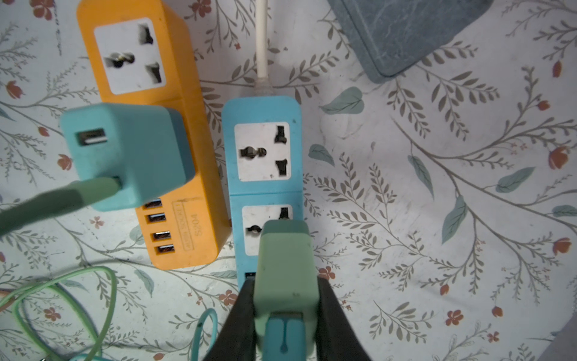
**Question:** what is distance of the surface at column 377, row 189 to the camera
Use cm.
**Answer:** Approximately 16.3 cm.

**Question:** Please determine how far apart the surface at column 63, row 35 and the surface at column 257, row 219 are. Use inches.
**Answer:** roughly 7.2 in

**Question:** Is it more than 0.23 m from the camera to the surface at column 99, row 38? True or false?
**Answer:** false

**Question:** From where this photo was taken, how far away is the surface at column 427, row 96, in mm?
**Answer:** 150 mm.

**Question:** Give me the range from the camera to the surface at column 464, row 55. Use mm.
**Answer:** The camera is 145 mm from the surface at column 464, row 55.

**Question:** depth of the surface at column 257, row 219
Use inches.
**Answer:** About 5.4 in.

